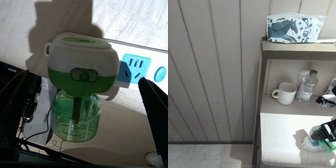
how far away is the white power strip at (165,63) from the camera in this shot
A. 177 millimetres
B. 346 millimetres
A. 177 millimetres

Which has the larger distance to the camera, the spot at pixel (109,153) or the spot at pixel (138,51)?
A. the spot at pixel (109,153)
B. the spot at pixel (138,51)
A. the spot at pixel (109,153)

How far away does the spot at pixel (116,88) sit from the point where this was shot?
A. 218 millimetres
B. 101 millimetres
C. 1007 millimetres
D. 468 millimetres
A. 218 millimetres

